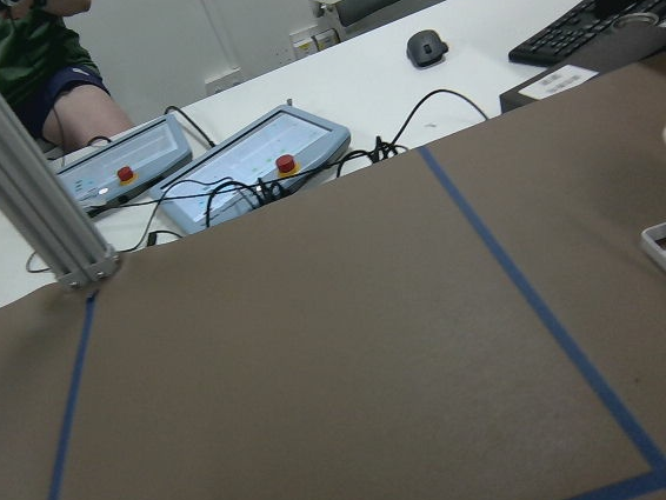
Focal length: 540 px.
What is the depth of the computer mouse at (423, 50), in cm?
96.3
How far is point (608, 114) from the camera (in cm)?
53.8
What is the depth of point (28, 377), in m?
0.535
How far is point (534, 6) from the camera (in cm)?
102.7
